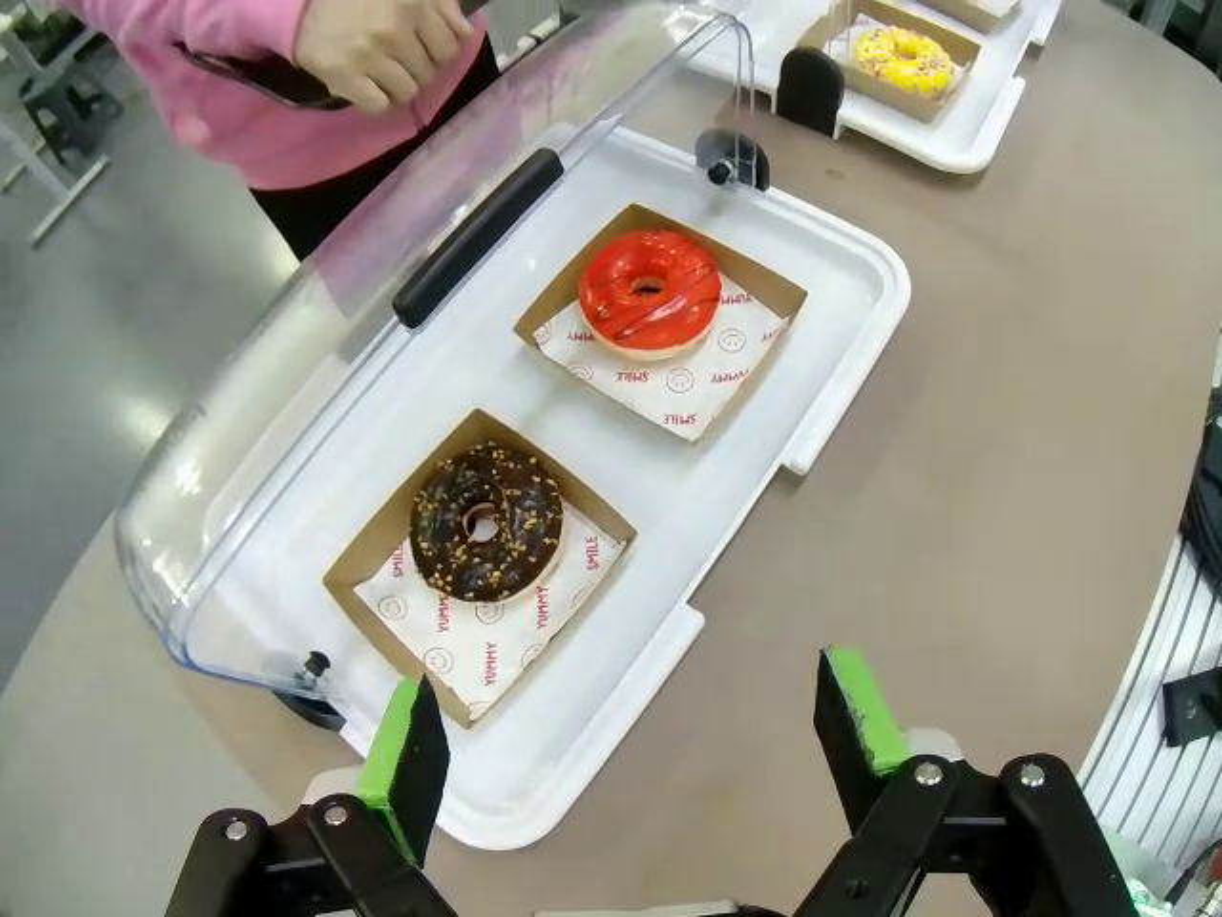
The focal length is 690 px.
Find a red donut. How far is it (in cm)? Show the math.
Pixel: (652, 287)
Edges: (588, 325), (715, 262)
Size in the image = √((715 - 588)² + (325 - 262)²) = 142 px
Physical size ≈ 9.1 cm
Depth = focal length × physical size / size in the image = 690 × 9.1 / 142 = 44.2 cm
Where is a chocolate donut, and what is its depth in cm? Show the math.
Pixel: (485, 511)
Edges: (485, 444), (485, 600)
Size in the image = 600 - 444 = 156 px
Physical size ≈ 9.2 cm
Depth = focal length × physical size / size in the image = 690 × 9.2 / 156 = 40.7 cm
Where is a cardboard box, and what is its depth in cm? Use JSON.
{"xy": [961, 48], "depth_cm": 51.2}
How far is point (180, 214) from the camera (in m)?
1.97
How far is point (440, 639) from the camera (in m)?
0.39
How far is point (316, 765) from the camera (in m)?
0.38
